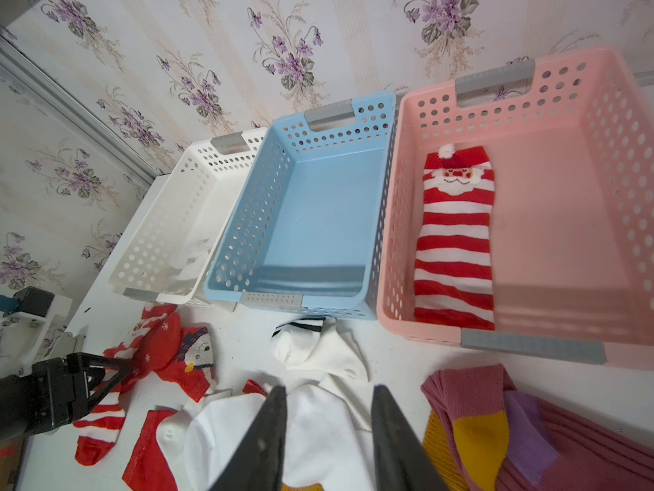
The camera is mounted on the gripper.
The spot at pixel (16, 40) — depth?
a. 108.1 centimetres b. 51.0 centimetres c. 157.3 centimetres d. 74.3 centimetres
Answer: b.
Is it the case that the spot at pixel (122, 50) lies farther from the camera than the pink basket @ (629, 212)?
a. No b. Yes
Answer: b.
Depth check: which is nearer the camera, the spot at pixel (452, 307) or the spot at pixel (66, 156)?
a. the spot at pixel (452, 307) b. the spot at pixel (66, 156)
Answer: a.
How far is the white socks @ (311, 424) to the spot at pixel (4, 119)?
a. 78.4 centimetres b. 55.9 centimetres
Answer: a.
